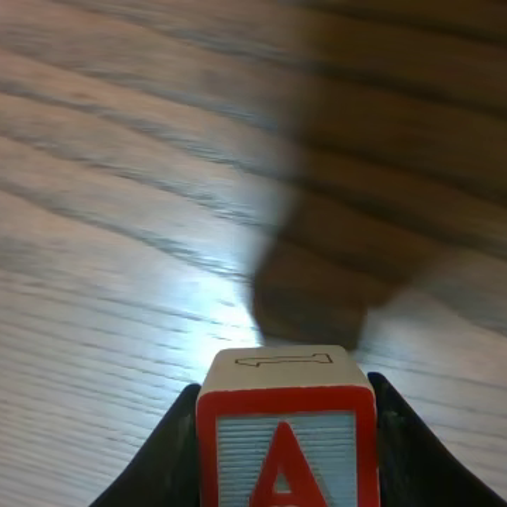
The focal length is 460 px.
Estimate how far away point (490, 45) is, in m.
0.088
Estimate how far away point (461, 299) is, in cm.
10.7
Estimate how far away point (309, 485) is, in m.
0.075
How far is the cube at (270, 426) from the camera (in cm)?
7.5
